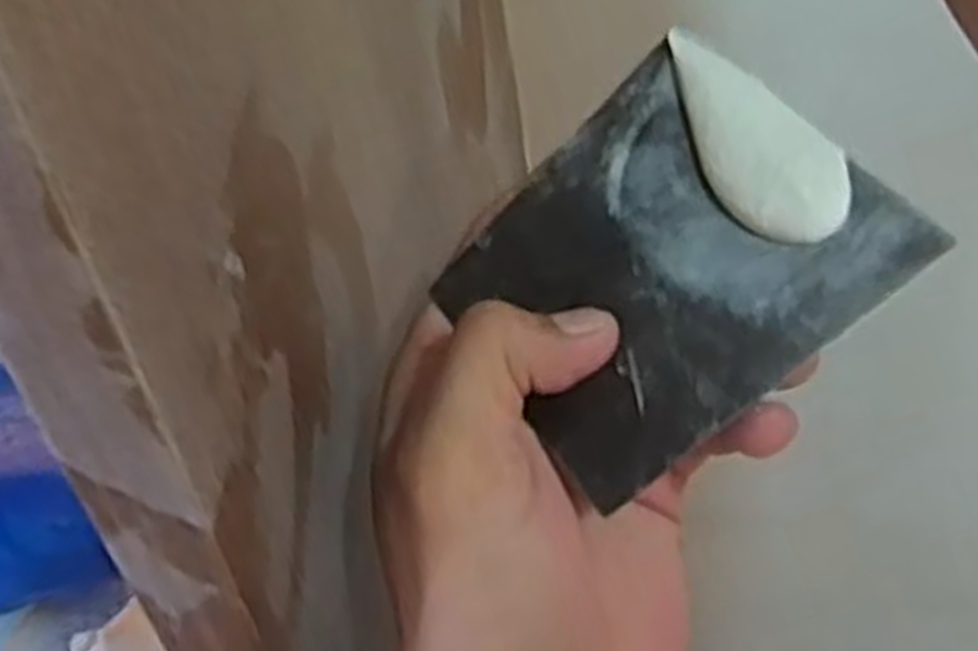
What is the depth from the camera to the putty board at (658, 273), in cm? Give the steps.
Opposite edges: (863, 168), (559, 476)
True size parallel to the image plane ~ 10.4 cm
Size in pixels = sqrt((863 - 559)**2 + (476 - 168)**2) = 433 px
Focal length ~ 1150 px
Distance = focal length * true size / size in pixels = 1150 * 10.4 / 433 = 27.6 cm
